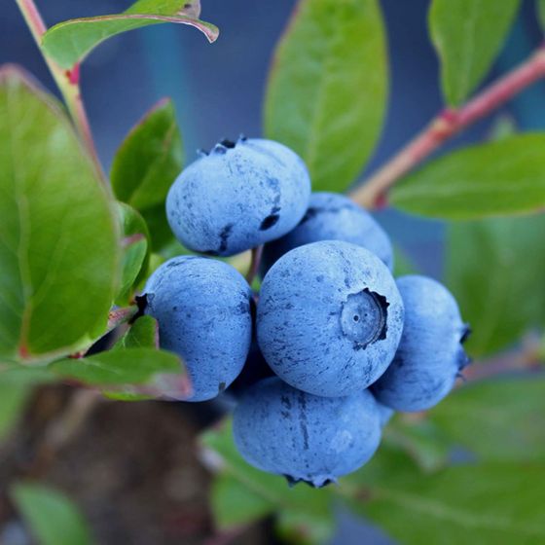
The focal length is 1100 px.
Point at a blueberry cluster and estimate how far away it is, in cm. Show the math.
Pixel: (297, 313)
Edge pixels: (192, 164), (379, 442)
Span in the image = √((379 − 192)² + (442 − 164)²) = 335 px
True span ≈ 3.5 cm
Distance from the camera = focal length × true span ÷ span in the image = 1100 × 3.5 ÷ 335 = 11.5 cm
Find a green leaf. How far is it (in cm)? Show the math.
Pixel: (150, 167)
Edge pixels: (154, 247), (158, 103)
Span in the image = √((158 − 154)² + (247 − 103)²) = 144 px
True span ≈ 1.8 cm
Distance from the camera = focal length × true span ÷ span in the image = 1100 × 1.8 ÷ 144 = 13.8 cm
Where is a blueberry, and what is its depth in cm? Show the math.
Pixel: (329, 318)
Edge pixels: (329, 240), (329, 396)
Span in the image = 396 − 240 = 156 px
True span ≈ 1.5 cm
Distance from the camera = focal length × true span ÷ span in the image = 1100 × 1.5 ÷ 156 = 10.6 cm
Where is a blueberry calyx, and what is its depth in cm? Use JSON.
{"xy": [364, 317], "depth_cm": 10.6}
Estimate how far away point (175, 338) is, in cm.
10.9
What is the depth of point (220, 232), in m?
0.117
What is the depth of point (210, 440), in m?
0.177
